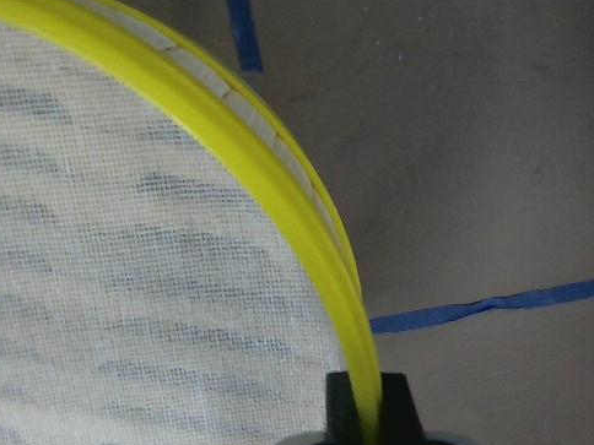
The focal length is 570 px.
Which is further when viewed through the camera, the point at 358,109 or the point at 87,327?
the point at 358,109

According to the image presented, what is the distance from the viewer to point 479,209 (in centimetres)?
27.1

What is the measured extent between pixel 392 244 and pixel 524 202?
0.218 feet

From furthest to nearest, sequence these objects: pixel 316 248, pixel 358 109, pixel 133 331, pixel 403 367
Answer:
pixel 403 367
pixel 358 109
pixel 133 331
pixel 316 248

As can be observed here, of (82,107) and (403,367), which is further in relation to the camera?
(403,367)

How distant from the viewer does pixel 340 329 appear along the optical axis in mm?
131

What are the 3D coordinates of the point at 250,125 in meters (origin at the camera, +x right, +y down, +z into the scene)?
(-0.010, -0.021, 0.122)

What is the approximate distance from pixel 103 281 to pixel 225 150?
0.222 feet

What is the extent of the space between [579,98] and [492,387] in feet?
0.50

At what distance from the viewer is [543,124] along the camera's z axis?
0.853 feet

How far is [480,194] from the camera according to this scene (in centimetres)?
26.9

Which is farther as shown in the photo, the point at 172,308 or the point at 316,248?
the point at 172,308

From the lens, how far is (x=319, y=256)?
124 mm

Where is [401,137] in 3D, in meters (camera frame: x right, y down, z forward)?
(0.049, -0.039, 0.262)

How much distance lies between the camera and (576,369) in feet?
0.96

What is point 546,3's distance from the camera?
9.68 inches

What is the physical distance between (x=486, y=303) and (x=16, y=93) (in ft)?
0.74

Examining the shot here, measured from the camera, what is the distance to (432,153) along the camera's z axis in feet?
0.87

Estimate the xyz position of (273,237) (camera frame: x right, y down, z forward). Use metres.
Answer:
(-0.006, 0.004, 0.152)

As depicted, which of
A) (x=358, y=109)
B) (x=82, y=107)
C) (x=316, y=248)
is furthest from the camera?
(x=358, y=109)

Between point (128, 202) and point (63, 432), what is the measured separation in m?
0.07

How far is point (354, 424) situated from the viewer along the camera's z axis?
13.0 centimetres

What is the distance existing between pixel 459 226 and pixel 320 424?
13.8 centimetres
